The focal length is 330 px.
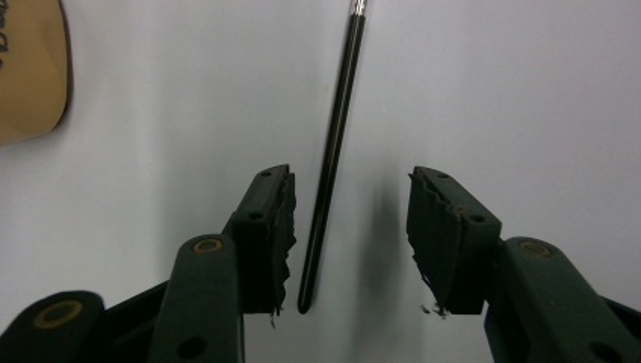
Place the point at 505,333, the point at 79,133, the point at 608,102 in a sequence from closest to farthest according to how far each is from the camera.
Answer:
1. the point at 505,333
2. the point at 608,102
3. the point at 79,133

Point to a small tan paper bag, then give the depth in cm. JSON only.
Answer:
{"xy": [30, 68], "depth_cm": 12.1}

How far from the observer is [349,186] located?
0.127 meters

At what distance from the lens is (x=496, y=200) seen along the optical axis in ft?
0.392

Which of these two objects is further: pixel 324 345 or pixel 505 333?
pixel 324 345

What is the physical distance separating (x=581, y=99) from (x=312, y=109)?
9.4cm

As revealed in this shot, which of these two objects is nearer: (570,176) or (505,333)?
(505,333)

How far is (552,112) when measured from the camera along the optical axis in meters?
0.114

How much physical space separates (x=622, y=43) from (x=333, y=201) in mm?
112

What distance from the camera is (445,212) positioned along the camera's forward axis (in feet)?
0.256

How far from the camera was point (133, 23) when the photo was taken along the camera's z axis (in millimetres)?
135

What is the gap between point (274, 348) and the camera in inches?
5.41

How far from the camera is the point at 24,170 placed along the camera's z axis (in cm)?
14.9

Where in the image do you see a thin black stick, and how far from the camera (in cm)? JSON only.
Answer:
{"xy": [340, 114], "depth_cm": 12.4}

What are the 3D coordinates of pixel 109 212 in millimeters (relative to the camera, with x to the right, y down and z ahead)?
(-93, 13, 144)

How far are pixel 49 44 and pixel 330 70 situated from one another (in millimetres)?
111

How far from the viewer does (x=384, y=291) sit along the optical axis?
5.06 inches

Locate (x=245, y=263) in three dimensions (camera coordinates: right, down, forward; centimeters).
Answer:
(-1.7, 1.9, 7.4)

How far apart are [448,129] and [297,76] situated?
0.060 meters
